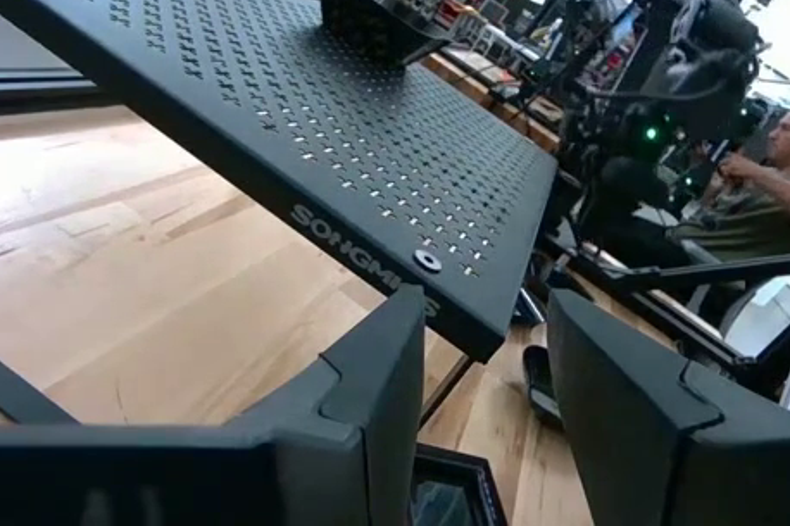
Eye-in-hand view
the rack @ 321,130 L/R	Left.
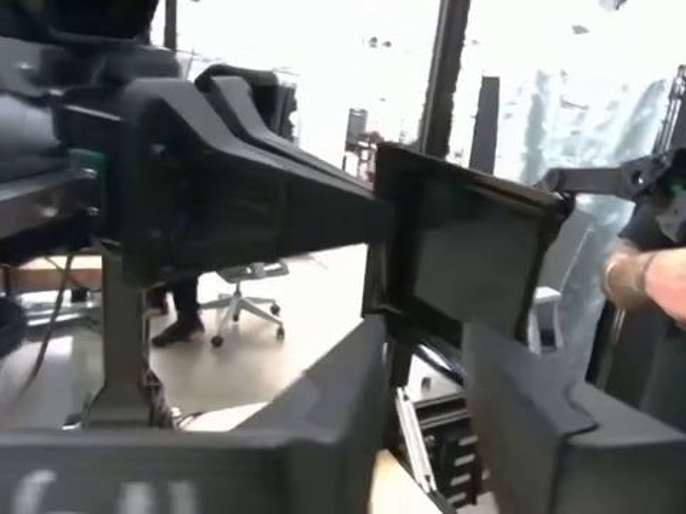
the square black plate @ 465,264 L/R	Right.
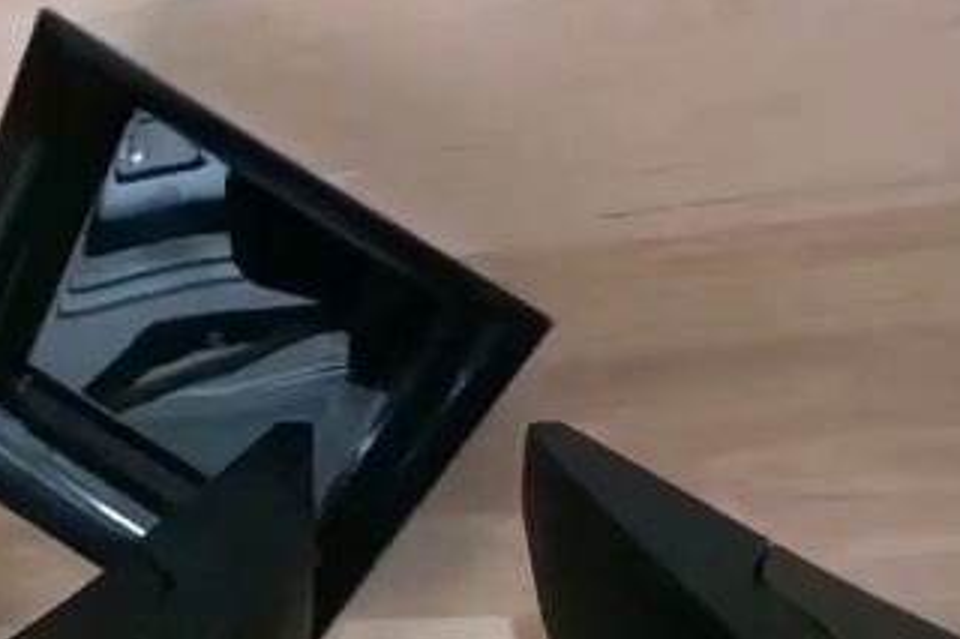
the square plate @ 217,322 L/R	Left.
